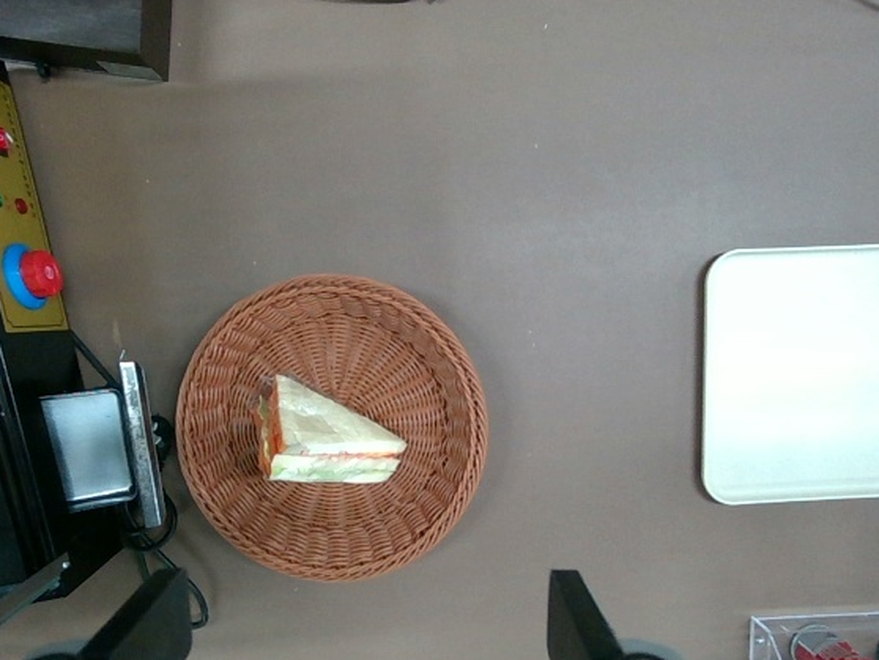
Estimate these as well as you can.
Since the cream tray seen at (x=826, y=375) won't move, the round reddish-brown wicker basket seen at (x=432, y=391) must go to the right in the image to meet it.
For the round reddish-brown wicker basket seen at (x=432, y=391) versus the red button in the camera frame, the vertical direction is down.
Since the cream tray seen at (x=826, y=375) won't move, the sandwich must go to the right in the image to meet it.
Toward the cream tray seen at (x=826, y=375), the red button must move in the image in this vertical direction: down.
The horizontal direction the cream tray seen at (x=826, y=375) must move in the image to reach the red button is left.
